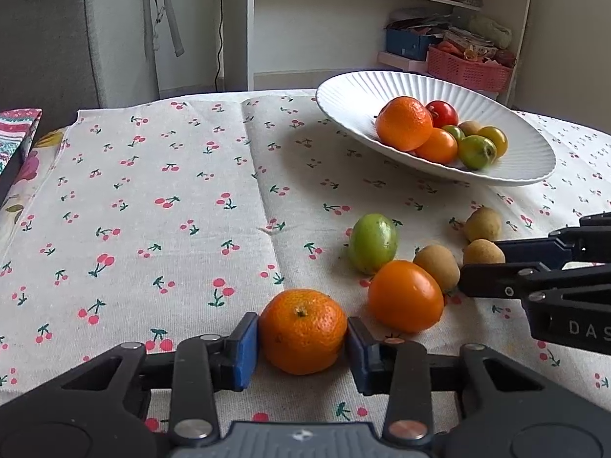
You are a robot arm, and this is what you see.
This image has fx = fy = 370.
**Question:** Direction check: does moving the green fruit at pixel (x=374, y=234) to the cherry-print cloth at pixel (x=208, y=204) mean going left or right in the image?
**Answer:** Left

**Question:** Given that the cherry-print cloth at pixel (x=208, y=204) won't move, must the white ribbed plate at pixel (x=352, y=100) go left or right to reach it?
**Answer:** Left

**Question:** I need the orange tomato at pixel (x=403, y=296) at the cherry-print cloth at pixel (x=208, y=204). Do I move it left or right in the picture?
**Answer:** Left

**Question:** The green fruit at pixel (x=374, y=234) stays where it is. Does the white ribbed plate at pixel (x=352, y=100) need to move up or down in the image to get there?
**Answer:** Down

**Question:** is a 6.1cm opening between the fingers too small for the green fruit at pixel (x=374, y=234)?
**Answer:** No

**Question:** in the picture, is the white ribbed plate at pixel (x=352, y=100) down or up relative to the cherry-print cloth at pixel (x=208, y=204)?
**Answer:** Up

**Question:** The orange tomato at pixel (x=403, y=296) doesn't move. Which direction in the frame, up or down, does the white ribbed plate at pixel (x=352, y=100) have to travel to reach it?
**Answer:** Down

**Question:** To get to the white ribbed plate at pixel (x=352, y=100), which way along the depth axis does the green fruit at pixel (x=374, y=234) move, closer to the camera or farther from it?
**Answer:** Farther

